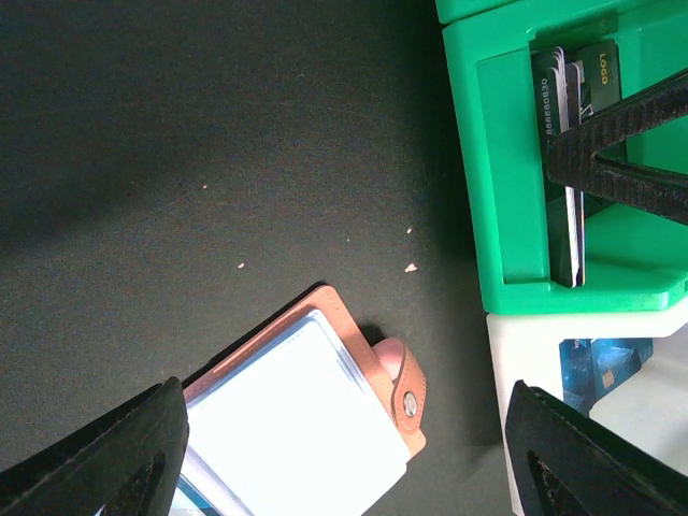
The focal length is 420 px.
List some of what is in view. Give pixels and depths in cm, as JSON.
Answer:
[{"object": "card holder", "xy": [312, 430], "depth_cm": 17.6}]

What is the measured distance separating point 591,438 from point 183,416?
81 millimetres

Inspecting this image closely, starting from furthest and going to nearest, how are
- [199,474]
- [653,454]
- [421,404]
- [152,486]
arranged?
[653,454] > [421,404] > [199,474] > [152,486]

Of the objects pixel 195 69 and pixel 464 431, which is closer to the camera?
pixel 195 69

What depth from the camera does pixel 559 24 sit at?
0.145 m

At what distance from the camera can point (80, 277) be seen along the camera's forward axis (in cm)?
13.9

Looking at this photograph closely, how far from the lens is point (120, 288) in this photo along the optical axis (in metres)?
0.145

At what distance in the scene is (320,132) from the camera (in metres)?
0.169

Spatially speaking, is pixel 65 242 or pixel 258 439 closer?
pixel 65 242

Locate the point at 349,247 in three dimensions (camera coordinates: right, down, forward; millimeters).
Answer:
(2, -6, 183)

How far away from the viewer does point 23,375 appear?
13.5 centimetres

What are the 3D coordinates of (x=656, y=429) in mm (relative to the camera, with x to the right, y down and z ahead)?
(175, 94, 235)

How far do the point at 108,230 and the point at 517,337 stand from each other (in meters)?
0.169

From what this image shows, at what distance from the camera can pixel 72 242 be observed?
136mm

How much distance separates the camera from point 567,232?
16.4 cm

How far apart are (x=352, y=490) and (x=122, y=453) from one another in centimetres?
14.6

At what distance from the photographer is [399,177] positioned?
0.189 meters
